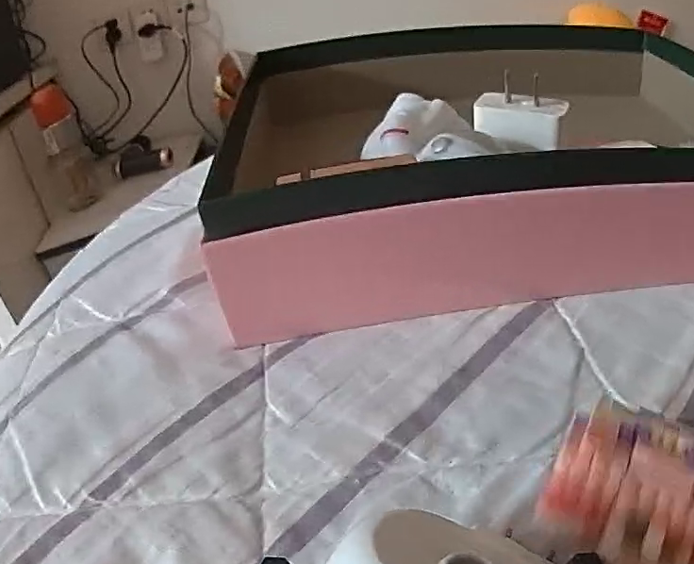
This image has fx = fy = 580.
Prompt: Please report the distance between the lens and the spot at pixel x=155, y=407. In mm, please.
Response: 188 mm.

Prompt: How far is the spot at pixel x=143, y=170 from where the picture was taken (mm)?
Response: 1157 mm.

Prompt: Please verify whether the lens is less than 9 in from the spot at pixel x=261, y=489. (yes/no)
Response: Yes.

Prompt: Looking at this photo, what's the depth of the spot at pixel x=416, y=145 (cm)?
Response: 22.8 cm.

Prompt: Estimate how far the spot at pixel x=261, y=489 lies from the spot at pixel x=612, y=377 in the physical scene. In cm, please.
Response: 11.3 cm.

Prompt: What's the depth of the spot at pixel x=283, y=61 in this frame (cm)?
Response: 37.0 cm.

